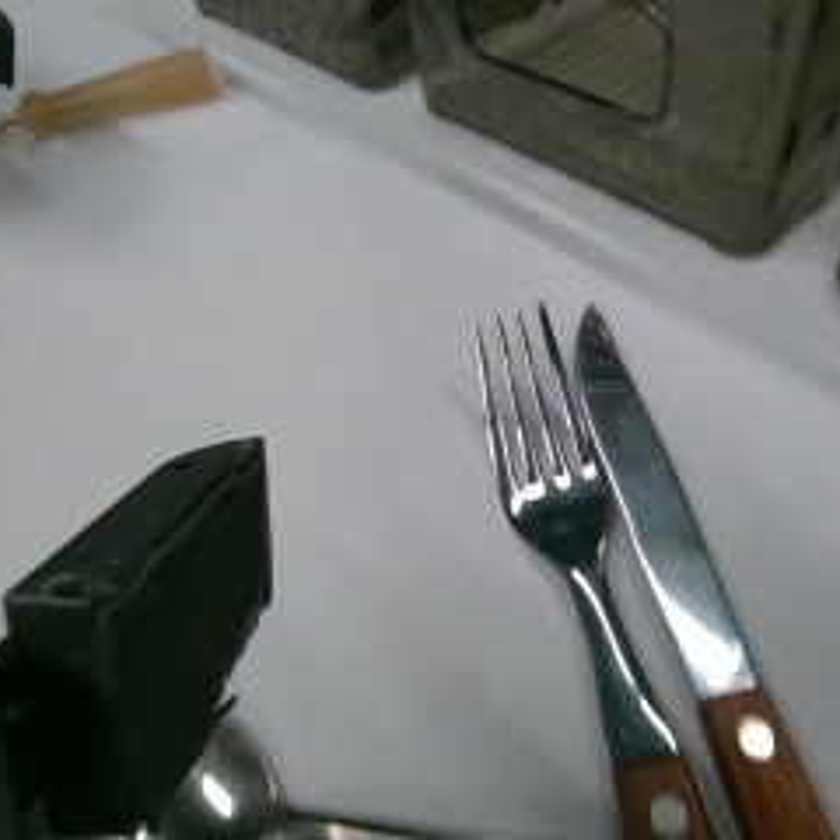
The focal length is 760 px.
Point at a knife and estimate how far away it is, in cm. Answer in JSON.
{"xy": [768, 785], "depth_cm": 12.4}
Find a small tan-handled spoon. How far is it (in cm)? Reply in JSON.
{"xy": [166, 82], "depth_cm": 30.9}
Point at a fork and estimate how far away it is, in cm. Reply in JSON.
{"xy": [540, 446], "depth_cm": 18.3}
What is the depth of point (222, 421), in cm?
20.1
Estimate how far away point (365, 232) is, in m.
0.25
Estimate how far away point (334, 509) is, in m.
0.18
